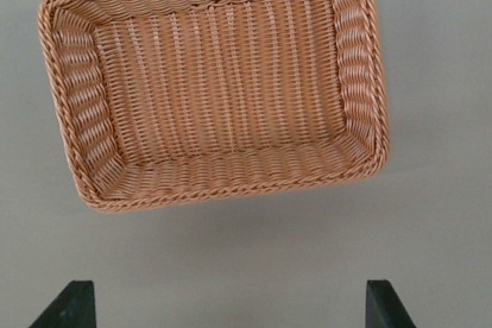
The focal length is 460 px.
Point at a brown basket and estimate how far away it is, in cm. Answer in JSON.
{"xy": [218, 81], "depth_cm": 53.3}
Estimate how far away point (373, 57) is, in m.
0.47
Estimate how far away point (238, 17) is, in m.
0.52
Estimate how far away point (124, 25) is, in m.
0.52
